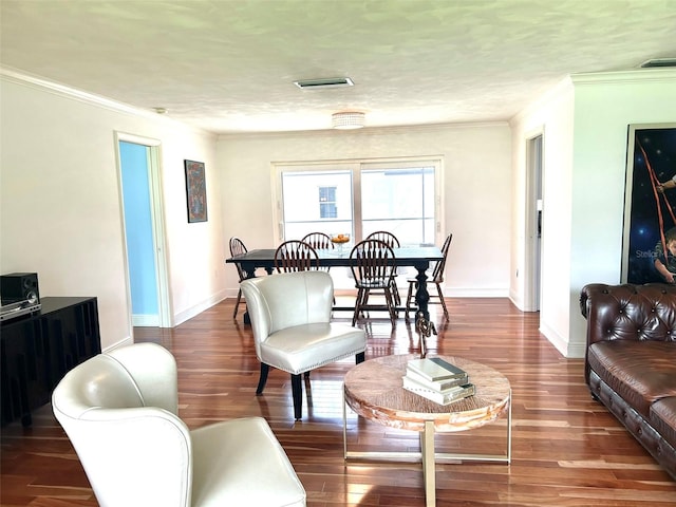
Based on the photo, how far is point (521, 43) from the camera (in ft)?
9.50

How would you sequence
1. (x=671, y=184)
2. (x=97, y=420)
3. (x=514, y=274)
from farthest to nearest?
(x=514, y=274)
(x=671, y=184)
(x=97, y=420)

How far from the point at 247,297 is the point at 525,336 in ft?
9.36

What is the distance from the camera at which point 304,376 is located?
12.3 ft

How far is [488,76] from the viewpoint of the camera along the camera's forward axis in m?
3.73

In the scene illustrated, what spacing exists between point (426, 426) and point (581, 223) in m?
2.65

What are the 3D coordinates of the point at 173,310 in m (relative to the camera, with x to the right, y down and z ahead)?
(-1.86, 0.64, 5.44)

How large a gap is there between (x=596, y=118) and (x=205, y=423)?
3.67 m

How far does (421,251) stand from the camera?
5.03 metres

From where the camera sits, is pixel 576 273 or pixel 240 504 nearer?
pixel 240 504

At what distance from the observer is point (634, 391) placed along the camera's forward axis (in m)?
2.48

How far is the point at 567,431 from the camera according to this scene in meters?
2.77

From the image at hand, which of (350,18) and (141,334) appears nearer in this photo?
(350,18)

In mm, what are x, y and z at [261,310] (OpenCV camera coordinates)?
(-509, 376, 3189)

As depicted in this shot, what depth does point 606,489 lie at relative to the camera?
2.22 m

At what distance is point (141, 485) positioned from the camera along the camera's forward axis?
1.38 m

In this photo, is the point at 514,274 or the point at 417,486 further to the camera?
the point at 514,274

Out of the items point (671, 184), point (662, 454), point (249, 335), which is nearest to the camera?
point (662, 454)

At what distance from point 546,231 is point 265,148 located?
3.90 metres

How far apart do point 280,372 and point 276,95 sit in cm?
237

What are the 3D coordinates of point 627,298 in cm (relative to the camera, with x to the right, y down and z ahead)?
(187, 29, 309)

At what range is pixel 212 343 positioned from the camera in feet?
15.5

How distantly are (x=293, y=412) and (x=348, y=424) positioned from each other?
0.39 m
